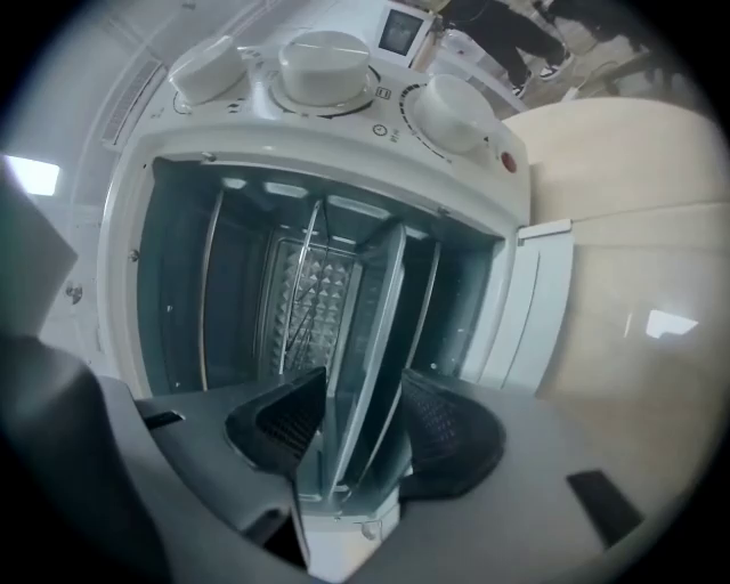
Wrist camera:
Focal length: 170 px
Operator: How far away does the toaster oven seen at 341,149 sit from the point where this was shot?
Robot: 0.060 meters
Operator: Pick the farther one: pixel 332,427 or pixel 415,195.
Robot: Pixel 332,427
Operator: So is pixel 280,283 further from the camera than 0.6 meters, would you say?
Robot: No
Operator: Can you estimate how far the toaster oven seen at 341,149 is from pixel 415,195?
Robot: 0.039 meters
Operator: What's the depth of pixel 486,277 in this frame?
Robot: 0.098 meters
Operator: Need depth of pixel 384,302 from the camera.
Robot: 0.101 meters
Operator: Pixel 332,427 to pixel 280,283, how far?
Robot: 0.274 meters
Operator: How far away does pixel 332,227 sit from the point where this was shot?
Robot: 0.166 meters
